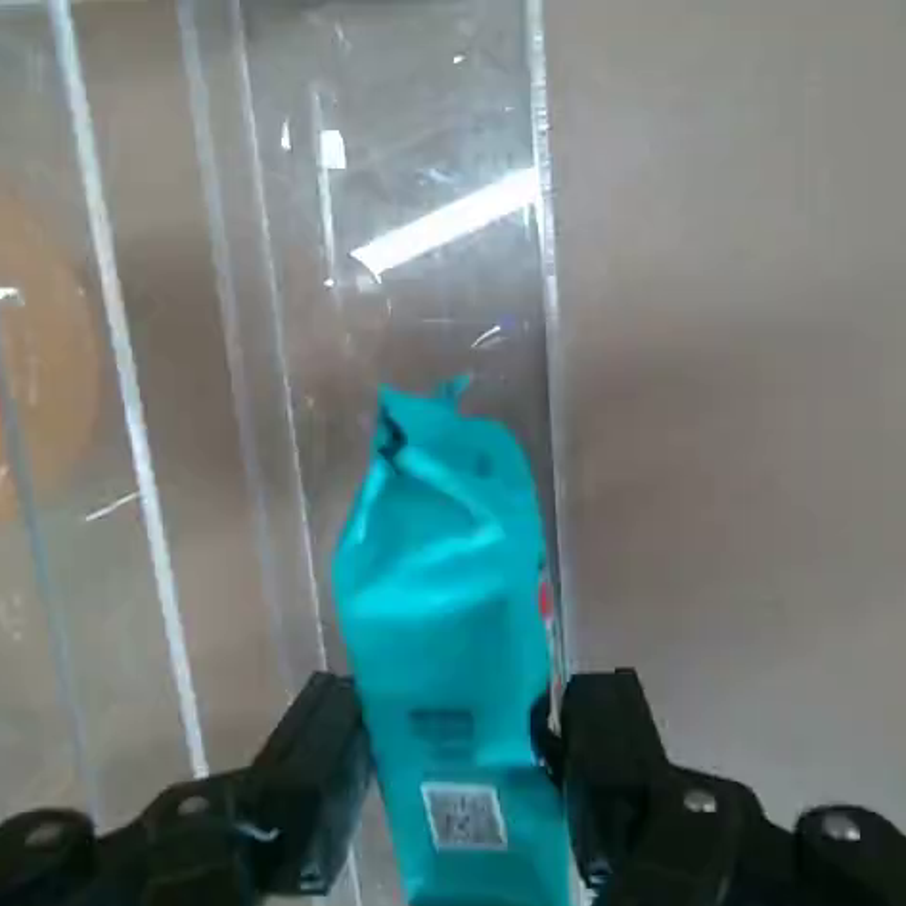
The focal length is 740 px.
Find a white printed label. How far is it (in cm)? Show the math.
Location: (462, 813)
Endpoints: (428, 816), (502, 816)
Apparent span = 502 − 428 = 74 px
Actual span ≈ 1.3 cm
Distance = focal length × actual span ÷ apparent span = 740 × 1.3 ÷ 74 = 13.0 cm
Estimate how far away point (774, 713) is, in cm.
21.9
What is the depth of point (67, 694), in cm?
22.0
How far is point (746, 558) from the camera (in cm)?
20.8
